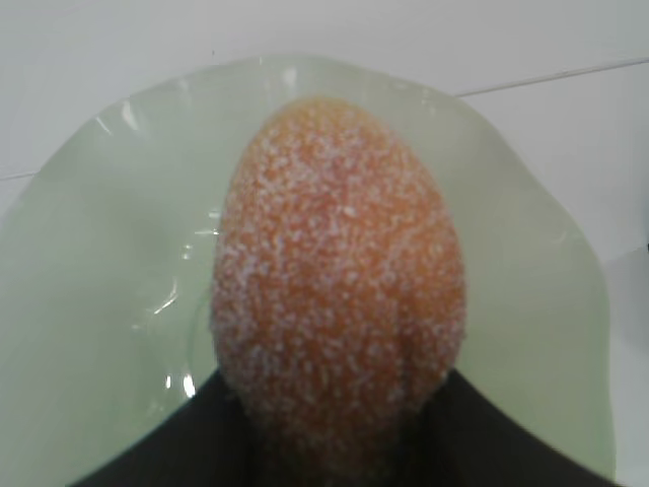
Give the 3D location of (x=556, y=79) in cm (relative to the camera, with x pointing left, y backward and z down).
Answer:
(-11.9, -25.9, -7.6)

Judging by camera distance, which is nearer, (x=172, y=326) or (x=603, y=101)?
(x=172, y=326)

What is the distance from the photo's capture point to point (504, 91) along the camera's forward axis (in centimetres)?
25.7

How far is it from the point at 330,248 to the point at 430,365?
2.7 cm

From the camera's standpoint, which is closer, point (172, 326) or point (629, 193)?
point (172, 326)

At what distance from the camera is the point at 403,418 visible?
3.22 inches

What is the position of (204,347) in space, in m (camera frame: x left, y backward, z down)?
(0.051, -0.212, 0.051)

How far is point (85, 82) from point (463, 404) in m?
0.255

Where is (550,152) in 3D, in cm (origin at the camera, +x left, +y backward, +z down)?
(-11.0, -24.5, -3.6)

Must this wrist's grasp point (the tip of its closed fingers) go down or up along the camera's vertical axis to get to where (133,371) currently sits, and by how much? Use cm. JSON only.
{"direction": "down", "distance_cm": 2.7}

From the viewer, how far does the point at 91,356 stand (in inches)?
7.68

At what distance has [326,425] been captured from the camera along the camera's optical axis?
0.251ft

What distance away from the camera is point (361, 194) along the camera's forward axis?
8.1cm

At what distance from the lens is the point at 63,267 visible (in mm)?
190

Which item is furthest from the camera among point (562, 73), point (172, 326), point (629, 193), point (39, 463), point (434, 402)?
point (562, 73)

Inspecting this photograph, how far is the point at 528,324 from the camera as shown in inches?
7.70

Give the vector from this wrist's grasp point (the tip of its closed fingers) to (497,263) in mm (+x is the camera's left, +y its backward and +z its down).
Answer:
(-67, -80, -17)

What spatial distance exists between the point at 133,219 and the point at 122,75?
0.330 feet

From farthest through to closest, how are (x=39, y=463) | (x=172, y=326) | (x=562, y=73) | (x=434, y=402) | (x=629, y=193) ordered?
1. (x=562, y=73)
2. (x=629, y=193)
3. (x=172, y=326)
4. (x=39, y=463)
5. (x=434, y=402)

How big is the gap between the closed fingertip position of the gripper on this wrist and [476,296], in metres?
0.102

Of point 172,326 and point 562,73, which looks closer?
point 172,326

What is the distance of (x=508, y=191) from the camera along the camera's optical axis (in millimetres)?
194

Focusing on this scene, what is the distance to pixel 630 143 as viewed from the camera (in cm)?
24.7

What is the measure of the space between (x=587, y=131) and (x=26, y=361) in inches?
10.36

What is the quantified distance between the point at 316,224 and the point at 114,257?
15.1 centimetres

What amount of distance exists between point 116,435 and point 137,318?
0.149 ft

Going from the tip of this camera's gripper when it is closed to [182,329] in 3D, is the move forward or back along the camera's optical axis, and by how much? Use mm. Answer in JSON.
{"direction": "forward", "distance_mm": 93}
